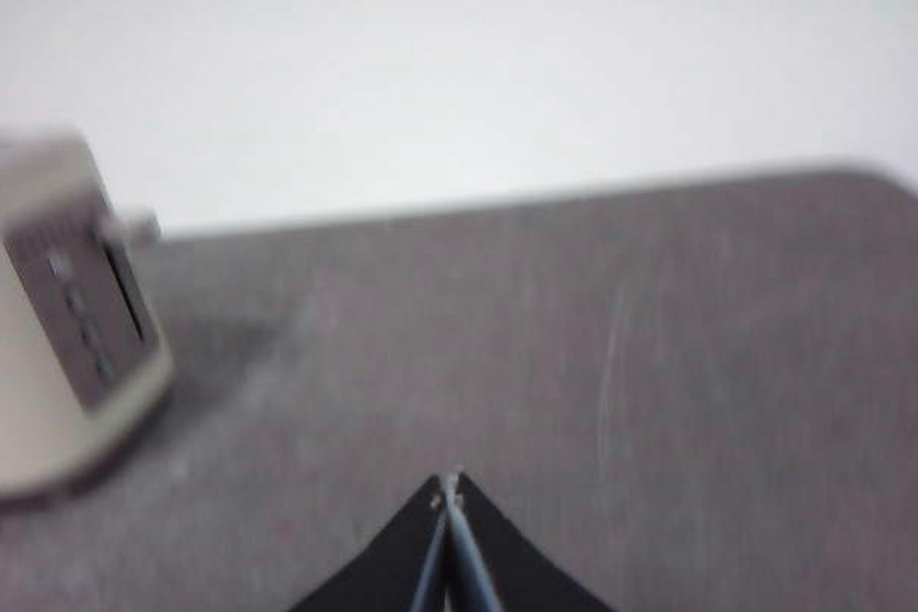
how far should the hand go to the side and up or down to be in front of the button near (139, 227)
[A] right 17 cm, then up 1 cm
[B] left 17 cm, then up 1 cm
B

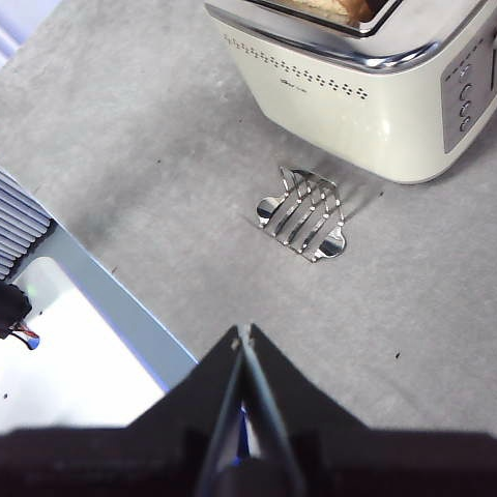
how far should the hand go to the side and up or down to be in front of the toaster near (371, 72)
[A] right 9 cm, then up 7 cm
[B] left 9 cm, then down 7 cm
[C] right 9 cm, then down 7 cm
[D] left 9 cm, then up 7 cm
A

